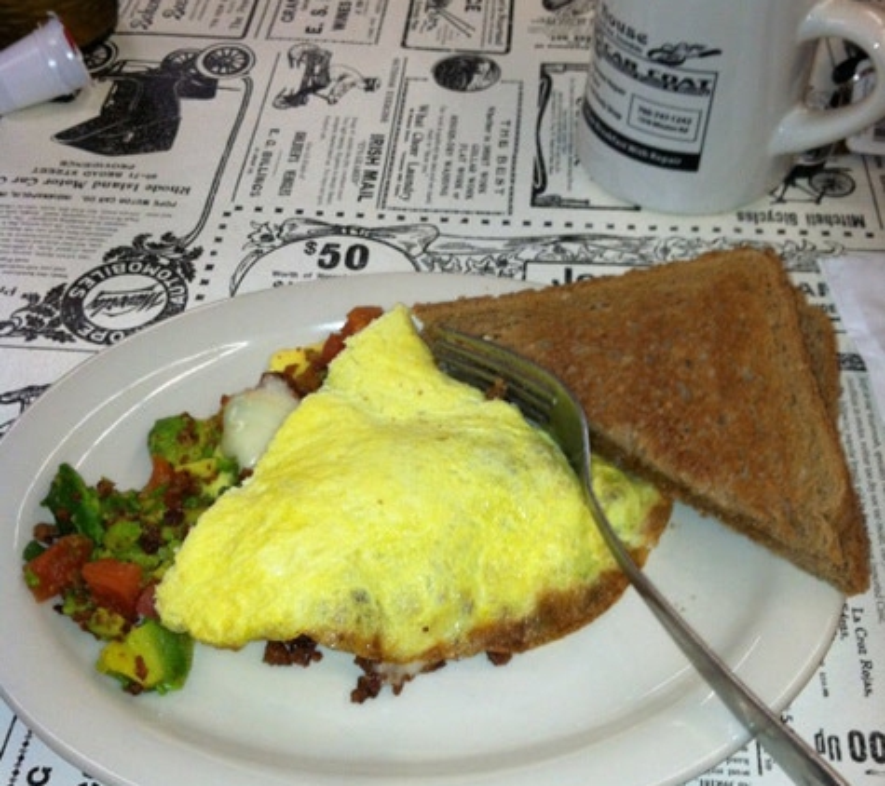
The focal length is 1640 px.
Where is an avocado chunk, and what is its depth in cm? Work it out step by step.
Location: (148, 658)
Endpoints: (95, 665), (192, 656)
Size in the image = √((192 - 95)² + (665 - 656)²) = 97 px
Real size ≈ 2.7 cm
Distance from the camera = focal length · real size / size in the image = 1640 · 2.7 / 97 = 45.6 cm
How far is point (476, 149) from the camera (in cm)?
65.9
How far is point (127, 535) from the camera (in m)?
0.472
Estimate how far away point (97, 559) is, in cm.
46.7
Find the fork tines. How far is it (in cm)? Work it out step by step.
Location: (492, 371)
Endpoints: (429, 336), (552, 408)
Size in the image = √((552 - 429)² + (408 - 336)²) = 143 px
Real size ≈ 4.4 cm
Distance from the camera = focal length · real size / size in the image = 1640 · 4.4 / 143 = 50.5 cm
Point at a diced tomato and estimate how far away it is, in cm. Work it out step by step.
Location: (58, 567)
Endpoints: (32, 591), (88, 539)
Size in the image = √((88 - 32)² + (591 - 539)²) = 76 px
Real size ≈ 2.2 cm
Distance from the camera = focal length · real size / size in the image = 1640 · 2.2 / 76 = 47.5 cm
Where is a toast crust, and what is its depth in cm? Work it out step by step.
Location: (701, 392)
Endpoints: (418, 306), (869, 548)
Size in the image = √((869 - 418)² + (548 - 306)²) = 512 px
Real size ≈ 15.5 cm
Distance from the camera = focal length · real size / size in the image = 1640 · 15.5 / 512 = 49.6 cm
